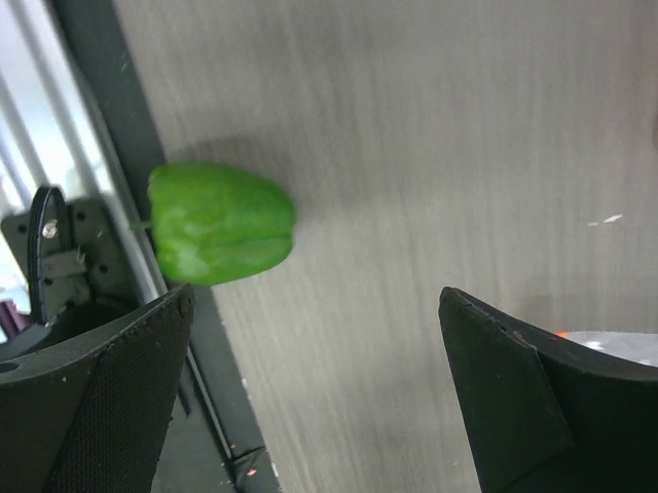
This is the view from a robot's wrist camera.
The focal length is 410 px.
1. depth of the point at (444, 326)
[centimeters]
15.1
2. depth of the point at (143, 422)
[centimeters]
10.6
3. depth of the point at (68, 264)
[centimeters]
29.0
